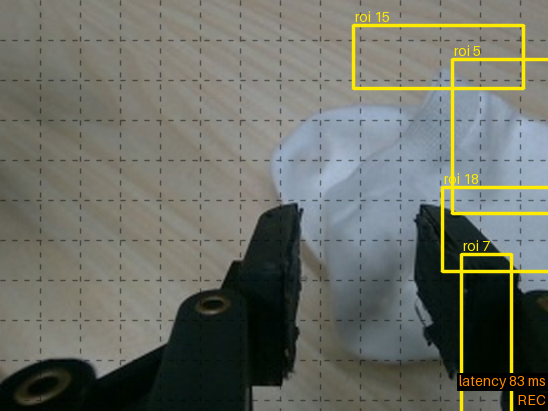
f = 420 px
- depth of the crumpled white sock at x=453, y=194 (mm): 121
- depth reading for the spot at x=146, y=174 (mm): 166
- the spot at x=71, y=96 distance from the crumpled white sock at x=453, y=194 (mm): 162
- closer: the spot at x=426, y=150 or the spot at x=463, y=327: spot at x=463, y=327
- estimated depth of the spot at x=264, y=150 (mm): 162
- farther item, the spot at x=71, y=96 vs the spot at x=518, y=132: spot at x=71, y=96
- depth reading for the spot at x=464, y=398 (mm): 116
